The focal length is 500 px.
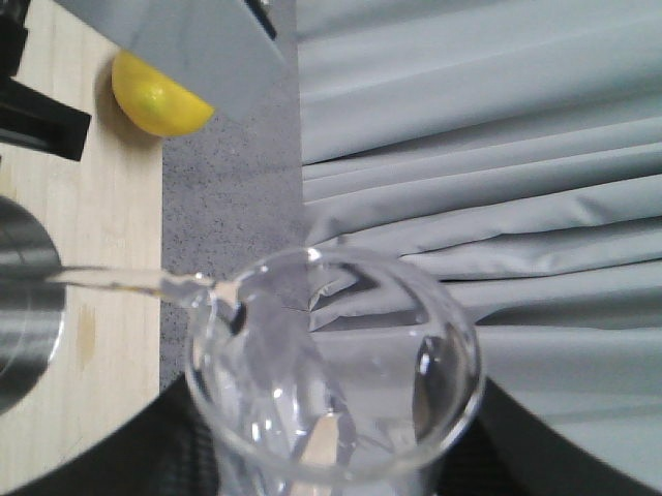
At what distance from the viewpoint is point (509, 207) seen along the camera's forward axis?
23.84 inches

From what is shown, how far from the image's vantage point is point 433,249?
0.624m

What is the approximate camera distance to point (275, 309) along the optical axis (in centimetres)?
11.6

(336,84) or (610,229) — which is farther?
(336,84)

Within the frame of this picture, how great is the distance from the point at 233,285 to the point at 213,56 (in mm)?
46

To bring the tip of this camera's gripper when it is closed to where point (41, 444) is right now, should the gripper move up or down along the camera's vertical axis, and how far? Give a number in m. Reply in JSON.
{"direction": "down", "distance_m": 0.072}

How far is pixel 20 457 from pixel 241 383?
200mm

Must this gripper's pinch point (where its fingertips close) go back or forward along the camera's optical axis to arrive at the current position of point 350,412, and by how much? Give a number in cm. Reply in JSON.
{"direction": "forward", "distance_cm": 2.4}

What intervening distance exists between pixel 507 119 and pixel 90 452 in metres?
0.676

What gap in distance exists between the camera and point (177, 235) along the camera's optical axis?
41.4cm

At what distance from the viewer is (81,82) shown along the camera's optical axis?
0.307m

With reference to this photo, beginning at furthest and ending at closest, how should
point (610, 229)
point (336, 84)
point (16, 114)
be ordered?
point (336, 84)
point (610, 229)
point (16, 114)

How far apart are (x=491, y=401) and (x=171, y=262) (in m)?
0.352

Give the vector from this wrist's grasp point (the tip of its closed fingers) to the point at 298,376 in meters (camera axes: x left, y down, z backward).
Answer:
(0.011, 0.007, -0.022)

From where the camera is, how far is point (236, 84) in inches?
4.54

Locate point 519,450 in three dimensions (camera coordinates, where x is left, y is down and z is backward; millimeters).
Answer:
(-26, 30, -73)

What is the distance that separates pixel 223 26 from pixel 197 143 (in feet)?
1.247

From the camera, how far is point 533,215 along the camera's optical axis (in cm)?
59.2

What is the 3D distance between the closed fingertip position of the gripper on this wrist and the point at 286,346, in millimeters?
19

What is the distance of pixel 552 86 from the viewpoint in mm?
630

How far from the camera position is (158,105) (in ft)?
0.988

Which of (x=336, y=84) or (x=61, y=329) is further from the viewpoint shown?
(x=336, y=84)

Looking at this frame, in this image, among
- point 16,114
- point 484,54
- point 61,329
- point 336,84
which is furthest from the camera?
point 336,84

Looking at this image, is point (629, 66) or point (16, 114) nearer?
point (16, 114)

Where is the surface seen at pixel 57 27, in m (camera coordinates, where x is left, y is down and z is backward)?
(0.160, -0.121, -0.295)

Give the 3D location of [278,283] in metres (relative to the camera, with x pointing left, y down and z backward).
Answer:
(0.013, 0.011, -0.115)

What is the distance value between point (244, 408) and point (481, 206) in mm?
564
